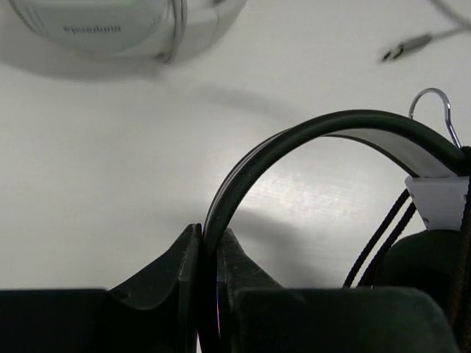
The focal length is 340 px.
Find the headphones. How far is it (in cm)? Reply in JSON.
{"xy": [126, 20], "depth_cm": 21.4}
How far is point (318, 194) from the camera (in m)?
0.277
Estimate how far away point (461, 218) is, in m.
0.146
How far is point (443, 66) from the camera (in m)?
0.322
